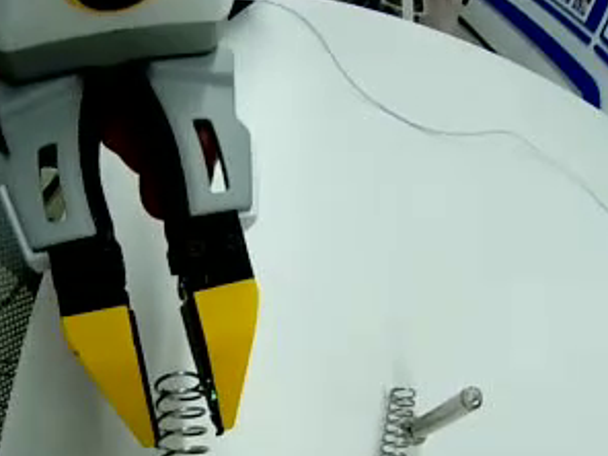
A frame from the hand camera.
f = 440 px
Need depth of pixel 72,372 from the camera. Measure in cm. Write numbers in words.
nineteen centimetres
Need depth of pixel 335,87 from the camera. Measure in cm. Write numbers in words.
forty-five centimetres
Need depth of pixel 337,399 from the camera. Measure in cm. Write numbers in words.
twenty-two centimetres
